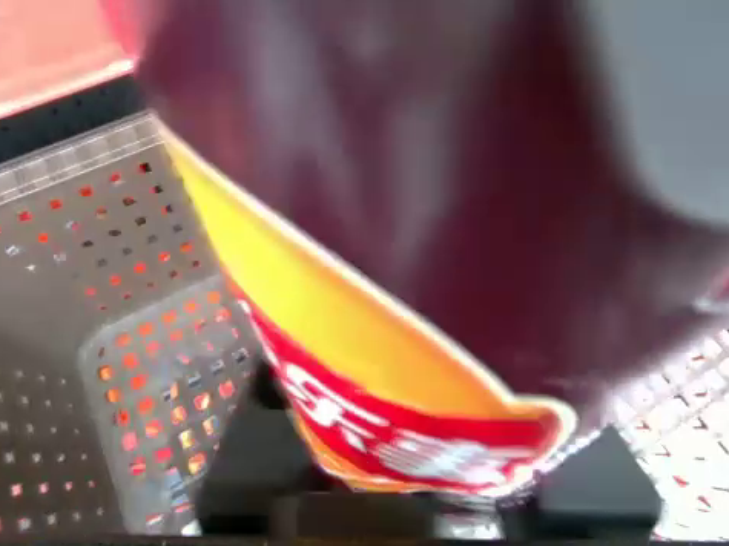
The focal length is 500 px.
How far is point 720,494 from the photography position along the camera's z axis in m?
0.207

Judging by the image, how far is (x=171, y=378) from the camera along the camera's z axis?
0.216 meters

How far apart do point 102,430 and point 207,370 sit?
0.048m

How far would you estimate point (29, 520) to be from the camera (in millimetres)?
153

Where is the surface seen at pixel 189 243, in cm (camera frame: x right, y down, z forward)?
(-7.7, -1.3, 22.1)

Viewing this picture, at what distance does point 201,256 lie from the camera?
23.0 cm

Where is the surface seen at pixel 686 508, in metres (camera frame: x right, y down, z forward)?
(0.133, 0.097, 0.205)

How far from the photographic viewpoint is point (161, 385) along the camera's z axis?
215 millimetres

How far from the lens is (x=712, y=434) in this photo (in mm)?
216

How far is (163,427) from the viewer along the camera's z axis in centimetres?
20.8

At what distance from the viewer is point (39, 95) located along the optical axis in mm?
174

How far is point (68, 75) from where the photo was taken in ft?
0.570

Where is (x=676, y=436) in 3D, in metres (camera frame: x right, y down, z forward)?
(0.135, 0.071, 0.216)
